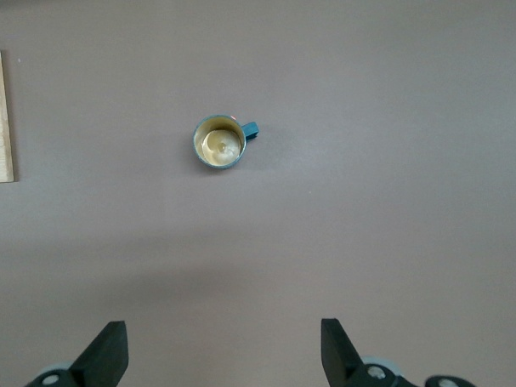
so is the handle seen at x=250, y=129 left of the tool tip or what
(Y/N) N
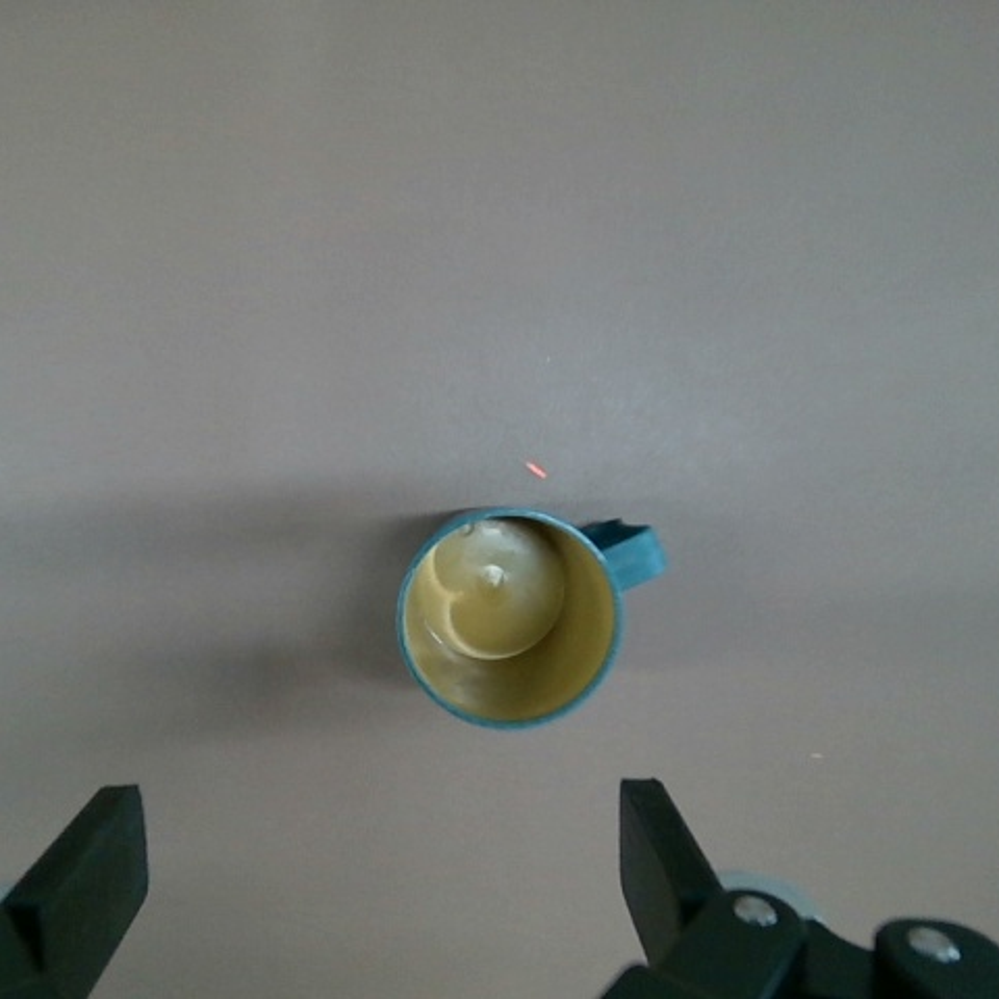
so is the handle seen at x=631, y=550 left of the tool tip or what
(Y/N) N
